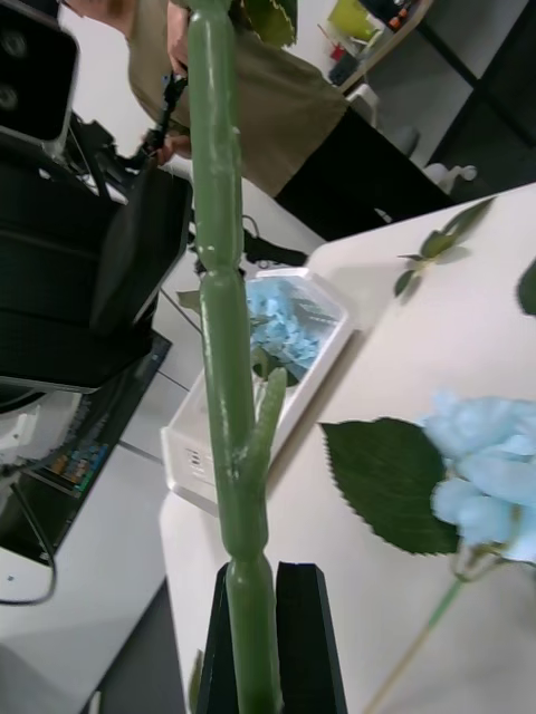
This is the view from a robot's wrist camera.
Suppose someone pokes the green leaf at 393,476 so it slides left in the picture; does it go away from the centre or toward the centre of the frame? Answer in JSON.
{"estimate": "toward the centre"}
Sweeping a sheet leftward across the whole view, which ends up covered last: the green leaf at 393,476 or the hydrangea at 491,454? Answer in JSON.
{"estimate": "the green leaf"}
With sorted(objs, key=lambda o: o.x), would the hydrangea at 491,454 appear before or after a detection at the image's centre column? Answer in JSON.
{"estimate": "after"}
